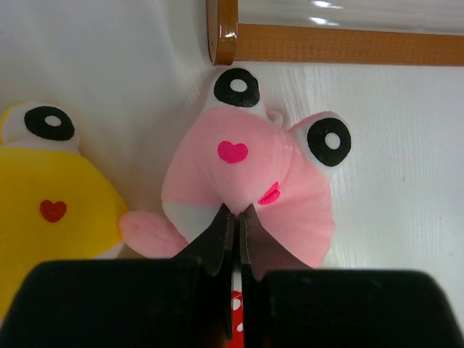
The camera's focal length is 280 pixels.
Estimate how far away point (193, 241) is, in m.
0.093
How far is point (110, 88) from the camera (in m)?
0.174
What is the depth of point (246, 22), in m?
0.178
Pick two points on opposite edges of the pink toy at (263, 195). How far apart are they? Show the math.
True size ≈ 10.3 cm
Endpoints: (175, 153), (333, 230)
Size in pixels = √((333 - 175)² + (230 - 153)²) = 176 px
